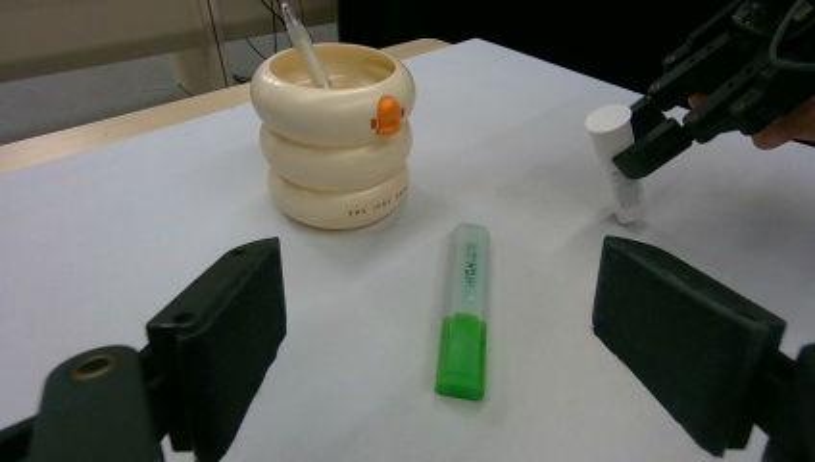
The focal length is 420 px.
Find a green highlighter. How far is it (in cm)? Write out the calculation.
Location: (464, 308)
Edge pixels: (445, 310), (488, 312)
Size in the image = √((488 - 445)² + (312 - 310)²) = 43 px
Actual size ≈ 2.4 cm
Distance = focal length · actual size / size in the image = 420 · 2.4 / 43 = 23.4 cm
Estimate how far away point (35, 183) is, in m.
0.32
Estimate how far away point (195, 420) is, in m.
0.07
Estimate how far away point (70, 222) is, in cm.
28.6
